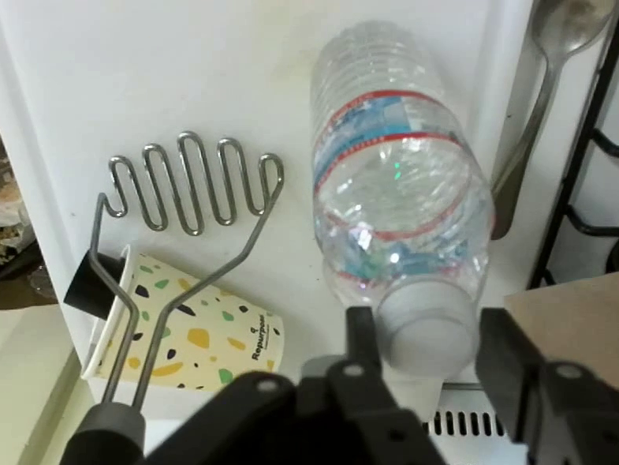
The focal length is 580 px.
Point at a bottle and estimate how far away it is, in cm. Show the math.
Location: (404, 208)
Edge pixels: (314, 201), (490, 197)
Span in pixels = sqrt((490 - 314)^2 + (201 - 197)^2) = 176 px
Actual span ≈ 6.1 cm
Depth = focal length * actual span / span in pixels = 580 * 6.1 / 176 = 20.1 cm
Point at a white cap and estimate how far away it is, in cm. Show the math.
Location: (428, 326)
Edge pixels: (426, 279), (426, 376)
Span in pixels = 376 - 279 = 97 px
Actual span ≈ 2.8 cm
Depth = focal length * actual span / span in pixels = 580 * 2.8 / 97 = 16.7 cm
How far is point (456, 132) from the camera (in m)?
0.21
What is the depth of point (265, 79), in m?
0.31
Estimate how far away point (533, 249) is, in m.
0.44
